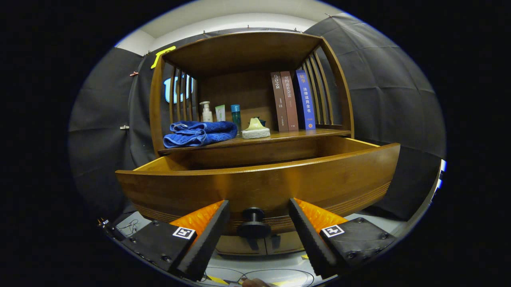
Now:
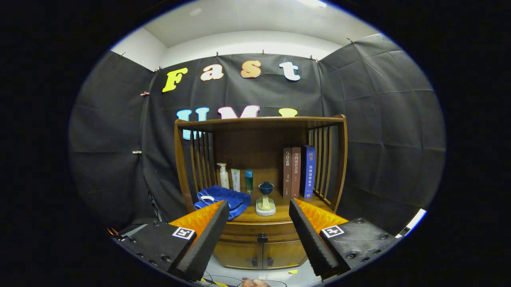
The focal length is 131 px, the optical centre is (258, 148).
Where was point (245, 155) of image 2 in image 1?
[231, 96]
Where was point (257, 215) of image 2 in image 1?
[243, 139]
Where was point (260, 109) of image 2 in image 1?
hidden
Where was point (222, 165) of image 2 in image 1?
[205, 103]
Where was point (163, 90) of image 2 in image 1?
[152, 66]
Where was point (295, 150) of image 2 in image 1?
[284, 74]
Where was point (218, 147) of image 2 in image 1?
[203, 92]
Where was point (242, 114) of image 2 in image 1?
hidden
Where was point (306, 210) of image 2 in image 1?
on the gripper
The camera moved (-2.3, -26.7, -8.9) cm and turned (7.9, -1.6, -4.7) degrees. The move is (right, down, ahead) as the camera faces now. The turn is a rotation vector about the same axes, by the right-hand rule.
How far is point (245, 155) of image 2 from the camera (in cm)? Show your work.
Match in image 1: (231, 96)
Lens distortion: too large to triangulate
Depth by eye: about 72.2 cm
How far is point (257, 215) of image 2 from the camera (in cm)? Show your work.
Match in image 1: (243, 139)
Lens distortion: too large to triangulate
Depth by eye: about 42.9 cm
